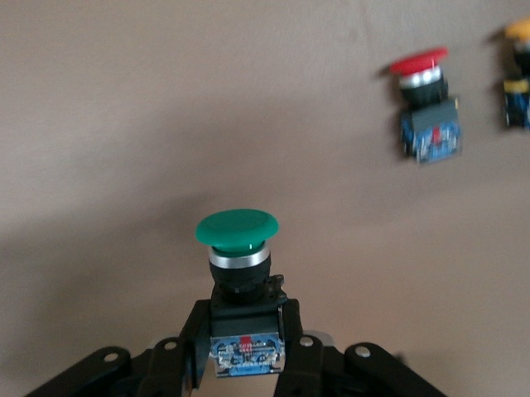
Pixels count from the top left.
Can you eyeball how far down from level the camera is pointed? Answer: Roughly 70°.
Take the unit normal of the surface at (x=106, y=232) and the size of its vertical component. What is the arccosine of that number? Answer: Roughly 0°.
